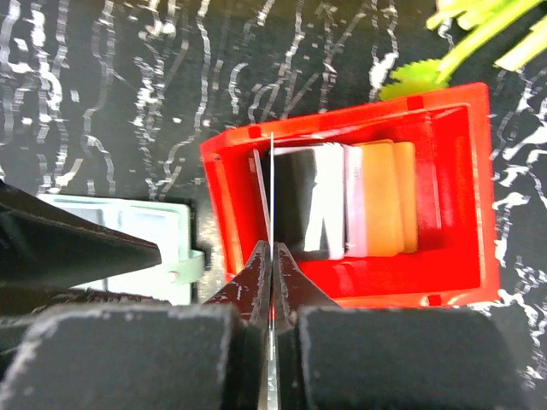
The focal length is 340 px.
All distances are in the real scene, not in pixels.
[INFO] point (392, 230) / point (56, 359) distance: 24.5 centimetres
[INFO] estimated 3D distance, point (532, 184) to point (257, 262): 23.2 centimetres
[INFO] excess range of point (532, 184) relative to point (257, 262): 12.3 centimetres
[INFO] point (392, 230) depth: 25.1 centimetres
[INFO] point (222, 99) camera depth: 27.4 centimetres
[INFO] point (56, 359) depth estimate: 3.1 centimetres
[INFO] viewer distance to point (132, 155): 29.8 centimetres
